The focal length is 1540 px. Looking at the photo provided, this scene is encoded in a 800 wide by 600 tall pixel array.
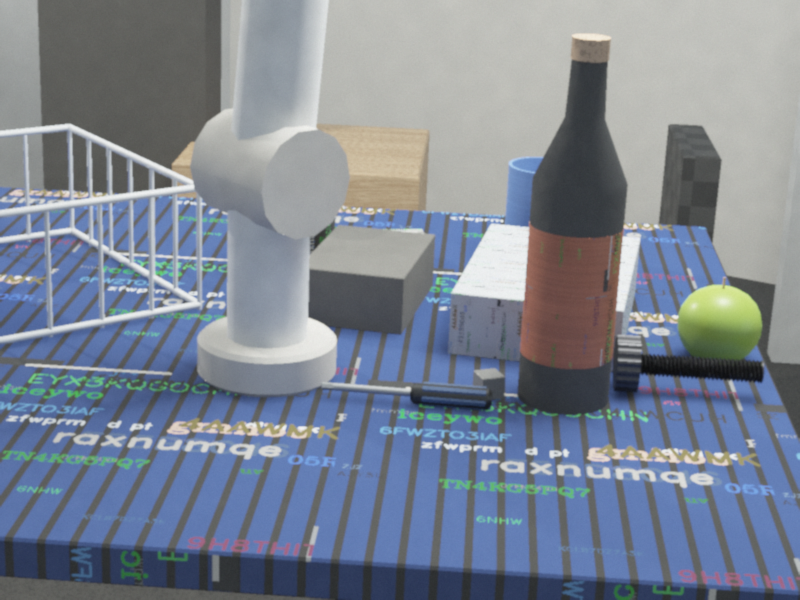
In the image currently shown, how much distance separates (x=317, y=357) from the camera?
50.06 inches

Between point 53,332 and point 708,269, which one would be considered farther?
point 708,269

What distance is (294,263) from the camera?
1.260 metres

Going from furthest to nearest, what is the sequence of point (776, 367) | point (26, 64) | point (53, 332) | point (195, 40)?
point (26, 64) → point (776, 367) → point (195, 40) → point (53, 332)

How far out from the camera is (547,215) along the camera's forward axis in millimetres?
1213

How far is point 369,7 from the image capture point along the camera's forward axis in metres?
4.718

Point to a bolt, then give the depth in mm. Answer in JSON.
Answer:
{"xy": [679, 367], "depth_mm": 1296}

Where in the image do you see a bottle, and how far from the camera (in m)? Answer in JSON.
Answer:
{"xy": [574, 249], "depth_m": 1.211}

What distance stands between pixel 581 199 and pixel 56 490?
1.480 feet

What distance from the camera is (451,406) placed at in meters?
1.255

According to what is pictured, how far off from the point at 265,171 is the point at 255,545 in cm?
31.3

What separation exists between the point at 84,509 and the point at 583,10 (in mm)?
3537

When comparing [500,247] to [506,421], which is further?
[500,247]

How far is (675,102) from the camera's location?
14.185 feet

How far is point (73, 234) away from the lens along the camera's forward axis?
1666 millimetres

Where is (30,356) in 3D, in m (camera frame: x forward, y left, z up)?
(1.330, 0.318, -0.049)

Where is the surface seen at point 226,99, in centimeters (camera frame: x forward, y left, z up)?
(504.6, 56.7, 65.5)

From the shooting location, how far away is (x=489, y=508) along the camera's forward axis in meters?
1.090

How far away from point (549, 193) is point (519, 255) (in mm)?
268
